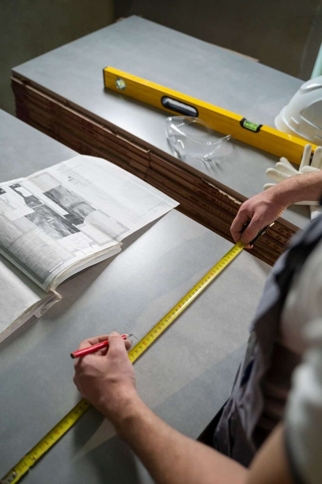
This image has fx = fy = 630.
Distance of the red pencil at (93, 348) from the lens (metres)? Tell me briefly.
In this image, the depth of the red pencil at (93, 348) is roughly 1.3 m.
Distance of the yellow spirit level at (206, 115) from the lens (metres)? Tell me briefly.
In this image, the depth of the yellow spirit level at (206, 115) is roughly 1.9 m.
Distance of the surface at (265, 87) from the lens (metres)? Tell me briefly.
In this image, the depth of the surface at (265, 87) is roughly 2.1 m.
